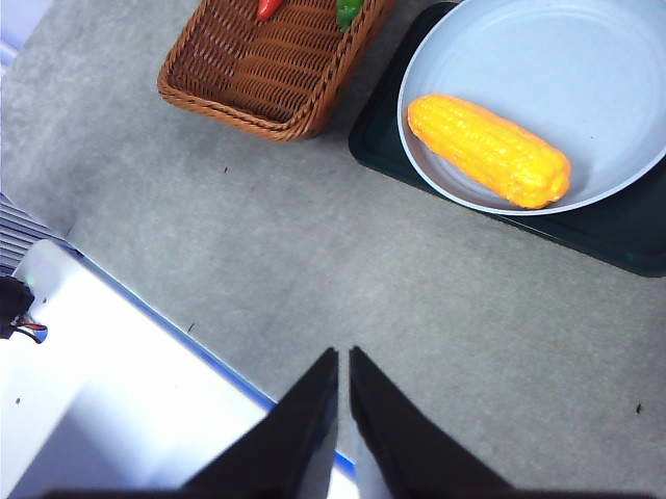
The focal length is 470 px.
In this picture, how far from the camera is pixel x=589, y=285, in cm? Close to 30.6 cm.
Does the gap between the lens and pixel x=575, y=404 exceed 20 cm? Yes.
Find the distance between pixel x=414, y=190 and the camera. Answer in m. 0.377 m or so.
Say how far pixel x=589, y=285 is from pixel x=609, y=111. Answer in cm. Approximately 12.6 cm.
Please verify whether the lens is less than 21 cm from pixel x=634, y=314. No.
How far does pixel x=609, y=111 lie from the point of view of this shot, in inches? I'd estimate 13.0 in.
